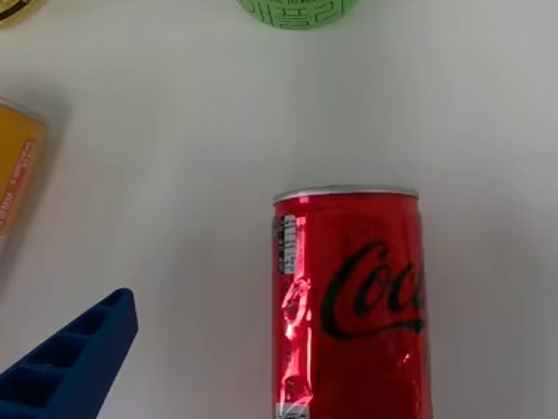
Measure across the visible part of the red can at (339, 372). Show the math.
True size ≈ 4.9 cm
Endpoints: (272, 373), (429, 371)
Apparent size = √((429 − 272)² + (373 − 371)²) = 157 px
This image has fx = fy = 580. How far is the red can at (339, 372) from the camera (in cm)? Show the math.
Distance = focal length × true size / apparent size = 580 × 4.9 / 157 = 18.1 cm
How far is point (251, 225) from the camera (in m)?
0.23
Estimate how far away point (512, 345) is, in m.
0.22
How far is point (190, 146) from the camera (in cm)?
24.0
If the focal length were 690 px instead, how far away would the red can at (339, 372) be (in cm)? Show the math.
Distance = focal length × true size / apparent size = 690 × 4.9 / 157 = 21.5 cm
